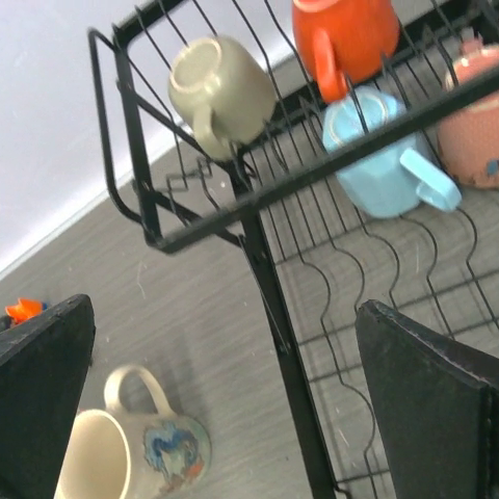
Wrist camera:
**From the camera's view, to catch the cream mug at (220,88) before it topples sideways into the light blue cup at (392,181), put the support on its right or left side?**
right

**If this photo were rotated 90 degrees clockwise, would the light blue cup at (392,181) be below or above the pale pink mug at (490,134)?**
above

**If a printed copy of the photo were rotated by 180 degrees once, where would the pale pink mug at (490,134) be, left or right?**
left

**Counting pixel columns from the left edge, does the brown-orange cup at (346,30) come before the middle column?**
no

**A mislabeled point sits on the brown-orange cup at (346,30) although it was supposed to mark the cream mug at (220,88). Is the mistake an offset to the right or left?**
right

